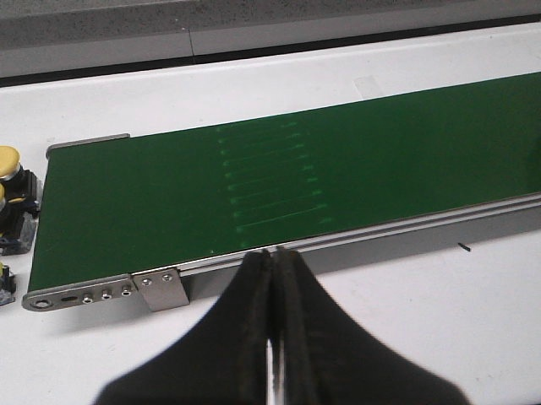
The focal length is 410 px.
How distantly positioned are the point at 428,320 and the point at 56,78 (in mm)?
546

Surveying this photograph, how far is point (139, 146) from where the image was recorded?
0.399 meters

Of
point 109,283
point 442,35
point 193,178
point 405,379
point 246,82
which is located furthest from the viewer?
point 442,35

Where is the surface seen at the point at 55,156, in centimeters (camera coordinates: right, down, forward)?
(-20.3, -2.6, 39.2)

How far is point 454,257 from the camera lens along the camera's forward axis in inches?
15.66

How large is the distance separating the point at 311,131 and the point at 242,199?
106 millimetres

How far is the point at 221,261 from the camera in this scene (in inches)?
13.00

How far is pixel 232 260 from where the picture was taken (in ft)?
1.084

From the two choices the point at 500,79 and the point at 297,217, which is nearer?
the point at 297,217

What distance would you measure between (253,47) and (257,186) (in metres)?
0.302

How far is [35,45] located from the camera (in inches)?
20.83

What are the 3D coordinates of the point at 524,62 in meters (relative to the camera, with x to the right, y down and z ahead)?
(0.358, -0.172, 0.590)

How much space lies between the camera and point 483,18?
2.062ft

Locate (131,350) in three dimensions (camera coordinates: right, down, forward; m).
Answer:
(-0.116, 0.139, 0.348)

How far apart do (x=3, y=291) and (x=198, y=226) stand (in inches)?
7.11

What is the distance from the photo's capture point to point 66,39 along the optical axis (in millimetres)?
530

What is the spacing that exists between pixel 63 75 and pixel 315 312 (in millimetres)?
596

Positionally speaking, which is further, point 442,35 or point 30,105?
point 442,35

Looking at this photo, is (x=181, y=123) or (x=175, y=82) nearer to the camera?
(x=181, y=123)

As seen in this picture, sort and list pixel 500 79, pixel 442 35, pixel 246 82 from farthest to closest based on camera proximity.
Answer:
pixel 442 35
pixel 246 82
pixel 500 79

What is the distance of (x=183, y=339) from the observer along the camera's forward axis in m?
0.074

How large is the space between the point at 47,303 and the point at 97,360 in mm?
69

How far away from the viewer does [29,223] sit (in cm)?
41.0
